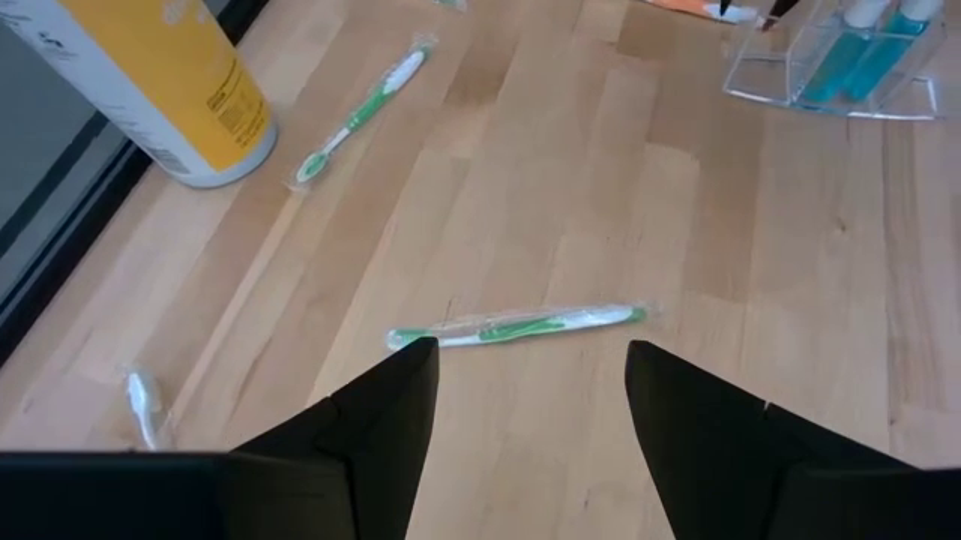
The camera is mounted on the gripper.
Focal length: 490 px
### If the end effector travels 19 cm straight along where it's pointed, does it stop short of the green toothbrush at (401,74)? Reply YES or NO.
YES

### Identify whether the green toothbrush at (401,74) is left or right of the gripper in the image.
left

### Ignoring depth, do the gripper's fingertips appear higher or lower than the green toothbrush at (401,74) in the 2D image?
lower

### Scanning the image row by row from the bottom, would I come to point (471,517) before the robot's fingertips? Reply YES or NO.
YES

